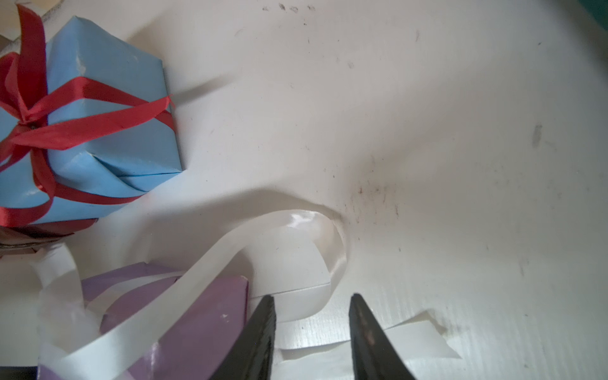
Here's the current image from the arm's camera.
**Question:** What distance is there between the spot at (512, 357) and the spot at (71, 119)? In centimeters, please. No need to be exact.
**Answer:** Around 35 cm.

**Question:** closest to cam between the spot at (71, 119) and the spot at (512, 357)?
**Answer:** I'd say the spot at (512, 357).

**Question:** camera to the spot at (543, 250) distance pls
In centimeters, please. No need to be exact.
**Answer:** Looks like 13 cm.

